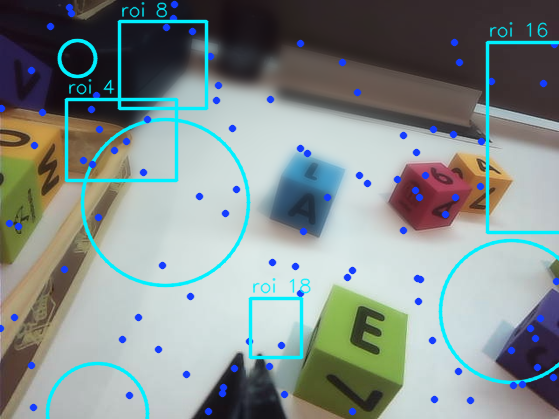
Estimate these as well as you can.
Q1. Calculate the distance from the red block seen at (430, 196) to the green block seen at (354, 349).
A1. Roughly 22.7 cm

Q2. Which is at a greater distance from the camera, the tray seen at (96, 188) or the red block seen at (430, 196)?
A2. The red block

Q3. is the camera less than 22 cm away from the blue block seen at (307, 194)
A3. Nope

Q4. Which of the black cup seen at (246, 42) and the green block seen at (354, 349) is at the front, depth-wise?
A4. The green block

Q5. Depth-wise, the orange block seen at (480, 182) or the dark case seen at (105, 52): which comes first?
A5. The dark case

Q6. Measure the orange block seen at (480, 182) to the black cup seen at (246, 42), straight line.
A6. Roughly 39.0 cm

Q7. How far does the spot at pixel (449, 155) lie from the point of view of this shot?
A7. Roughly 59.2 cm

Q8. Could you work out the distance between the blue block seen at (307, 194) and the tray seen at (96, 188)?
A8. Roughly 16.5 cm

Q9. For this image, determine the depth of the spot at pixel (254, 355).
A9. Roughly 25.8 cm

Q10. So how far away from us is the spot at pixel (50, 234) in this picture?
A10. Roughly 29.7 cm

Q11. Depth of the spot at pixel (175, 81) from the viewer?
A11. Roughly 56.2 cm

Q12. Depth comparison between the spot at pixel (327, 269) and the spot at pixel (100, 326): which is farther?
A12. The spot at pixel (327, 269)

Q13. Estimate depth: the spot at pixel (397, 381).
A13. Roughly 20.6 cm

